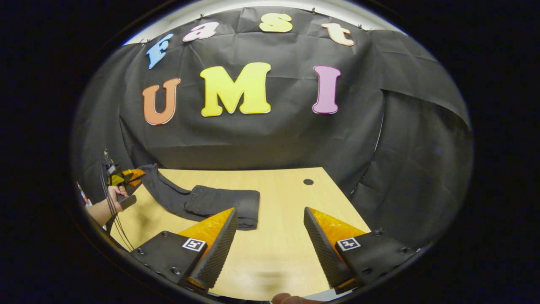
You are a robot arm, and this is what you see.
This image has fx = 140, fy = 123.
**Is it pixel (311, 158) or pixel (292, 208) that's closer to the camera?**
pixel (292, 208)

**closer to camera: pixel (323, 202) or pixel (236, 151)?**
pixel (323, 202)

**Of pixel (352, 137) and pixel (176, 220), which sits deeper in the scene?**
pixel (352, 137)

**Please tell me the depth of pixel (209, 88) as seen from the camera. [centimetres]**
55.0 centimetres

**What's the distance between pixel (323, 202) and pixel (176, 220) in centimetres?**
61.5 centimetres

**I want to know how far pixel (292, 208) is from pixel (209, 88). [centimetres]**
74.0 centimetres

